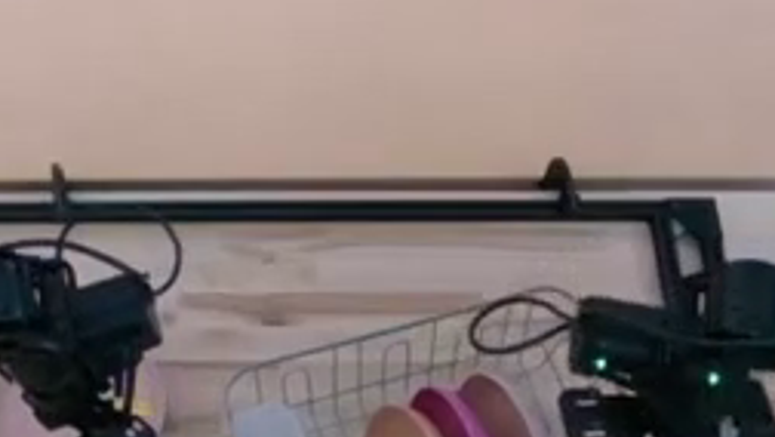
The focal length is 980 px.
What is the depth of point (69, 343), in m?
0.760
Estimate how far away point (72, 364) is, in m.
0.830
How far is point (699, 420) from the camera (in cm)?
80.6
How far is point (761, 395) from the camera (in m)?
0.849
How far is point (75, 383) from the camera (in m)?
0.844
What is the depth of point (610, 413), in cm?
83.8
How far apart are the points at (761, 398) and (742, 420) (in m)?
0.030
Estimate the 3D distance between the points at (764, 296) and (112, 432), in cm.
52.5
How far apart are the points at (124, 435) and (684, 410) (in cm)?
46.5
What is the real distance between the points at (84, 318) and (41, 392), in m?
0.089
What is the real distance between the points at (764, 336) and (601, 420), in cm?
18.2
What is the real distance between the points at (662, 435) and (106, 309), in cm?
47.5
